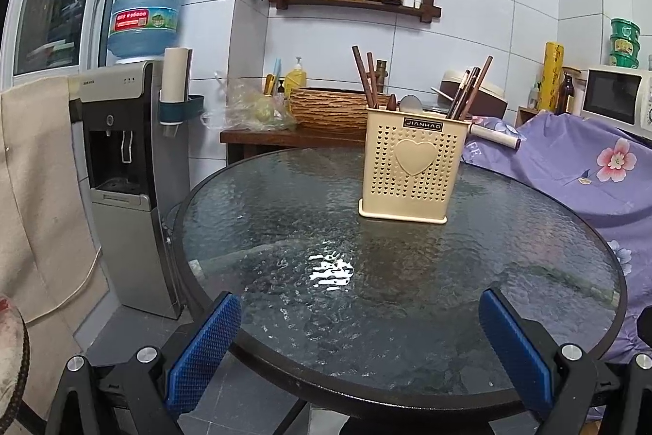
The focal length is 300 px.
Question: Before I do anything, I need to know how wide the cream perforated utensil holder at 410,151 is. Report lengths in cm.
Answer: 13 cm.

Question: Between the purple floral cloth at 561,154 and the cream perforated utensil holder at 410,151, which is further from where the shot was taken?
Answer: The purple floral cloth.

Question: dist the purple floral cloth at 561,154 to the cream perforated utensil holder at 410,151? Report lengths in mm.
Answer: 846 mm.

